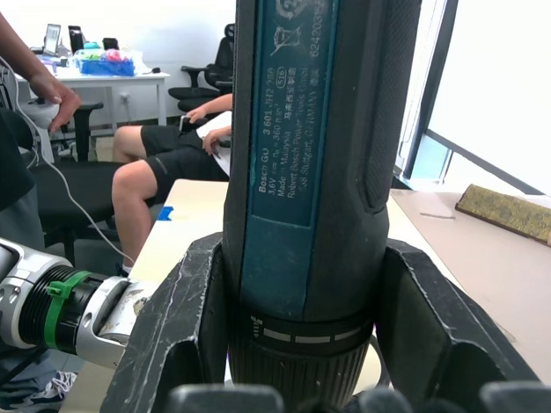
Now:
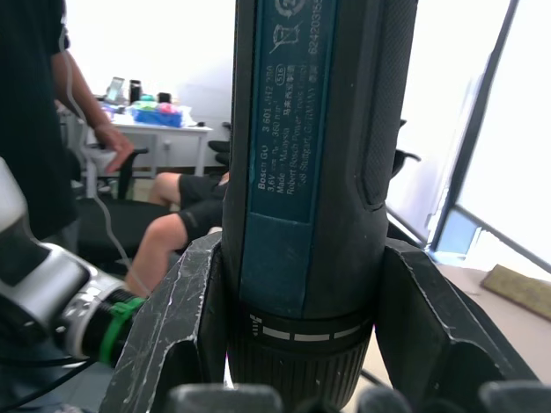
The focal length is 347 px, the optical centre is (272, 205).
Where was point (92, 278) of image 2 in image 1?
[21, 258]
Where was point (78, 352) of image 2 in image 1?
[19, 342]
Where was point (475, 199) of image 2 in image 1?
[446, 122]
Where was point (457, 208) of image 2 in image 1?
[428, 133]
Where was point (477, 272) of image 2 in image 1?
[452, 195]
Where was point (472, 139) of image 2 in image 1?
[441, 58]
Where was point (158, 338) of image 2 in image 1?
on the gripper
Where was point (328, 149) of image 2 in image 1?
on the gripper
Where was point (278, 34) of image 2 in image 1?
moved
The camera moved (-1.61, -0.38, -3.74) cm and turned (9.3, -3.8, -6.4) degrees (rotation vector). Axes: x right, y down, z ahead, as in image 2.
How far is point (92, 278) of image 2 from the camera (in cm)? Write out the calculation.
In image 1: (21, 258)
Lens distortion: small
Without the rotation = (21, 258) rotated by (-9.3, 3.8, 6.4) degrees = (40, 286)
Parallax in x = 40 − 92 = -52 px
Pixels from centre = 40 − 272 = -232 px
Depth = (focal length × move right − pixels from centre × move ahead) / parallax = (347 × (-1.61) − (-232) × (-3.74)) / (-52) = (-558.67 − 867.68) / (-52) = -1426.35 / (-52) = 27.4 cm
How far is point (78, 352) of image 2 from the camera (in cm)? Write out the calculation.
In image 1: (19, 342)
Lens distortion: small
Without the rotation = (19, 342) rotated by (-9.3, 3.8, 6.4) degrees = (19, 374)
Parallax in x = 19 − 78 = -59 px
Pixels from centre = 19 − 272 = -253 px
Depth = (focal length × move right − pixels from centre × move ahead) / parallax = (347 × (-1.61) − (-253) × (-3.74)) / (-59) = (-558.67 − 946.22) / (-59) = -1504.89 / (-59) = 25.5 cm
